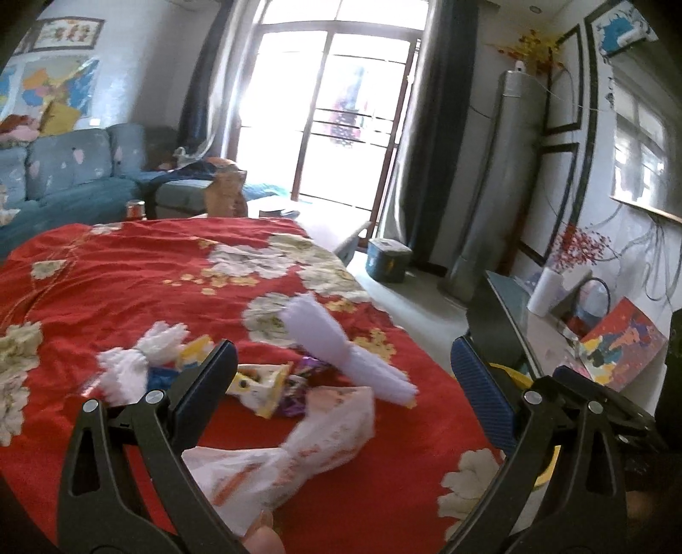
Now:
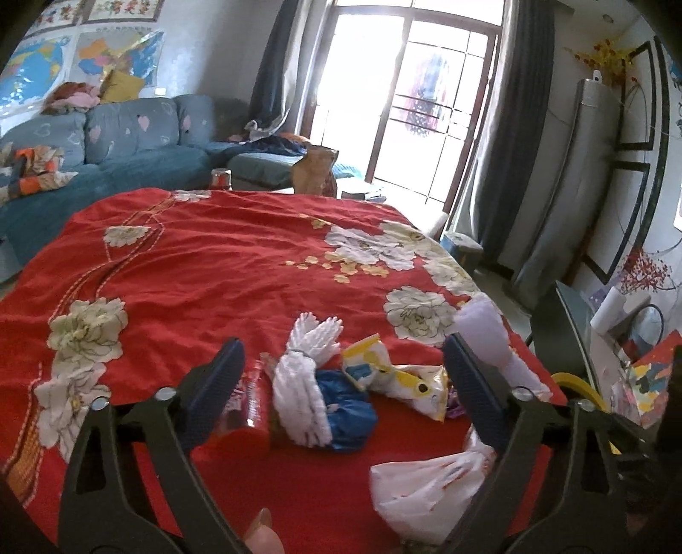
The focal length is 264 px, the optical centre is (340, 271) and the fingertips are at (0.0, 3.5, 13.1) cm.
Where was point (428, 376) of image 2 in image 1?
[266, 374]
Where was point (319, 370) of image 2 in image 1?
[160, 367]
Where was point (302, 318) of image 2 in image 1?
[155, 326]
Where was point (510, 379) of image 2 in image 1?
[351, 376]
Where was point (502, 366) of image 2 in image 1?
[340, 363]
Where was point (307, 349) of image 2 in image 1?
[145, 349]
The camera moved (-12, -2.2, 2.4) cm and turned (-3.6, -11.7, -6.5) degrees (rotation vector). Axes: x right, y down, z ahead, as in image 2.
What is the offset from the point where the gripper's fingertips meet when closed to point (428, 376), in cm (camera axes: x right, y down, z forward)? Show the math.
Match in image 1: (266, 374)
Lens distortion: too large to triangulate
Depth ≈ 23.3 cm
Right of the camera ≈ 8.5 cm
Down from the camera ≈ 10.3 cm
Offset = (right, down, depth) − fingertips = (8.5, 10.3, 23.3) − (0.0, 3.5, 13.1) = (8.5, 6.8, 10.2) cm
Would the fingertips close on that exact spot? no
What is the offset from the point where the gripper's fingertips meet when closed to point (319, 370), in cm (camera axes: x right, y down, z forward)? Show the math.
Match in image 1: (160, 367)
Lens distortion: too large to triangulate
Depth ≈ 20.8 cm
Right of the camera ≈ -1.8 cm
Down from the camera ≈ 8.3 cm
Offset = (right, down, depth) − fingertips = (-1.8, 8.3, 20.8) − (0.0, 3.5, 13.1) = (-1.8, 4.8, 7.7) cm
Would the fingertips close on that exact spot? no
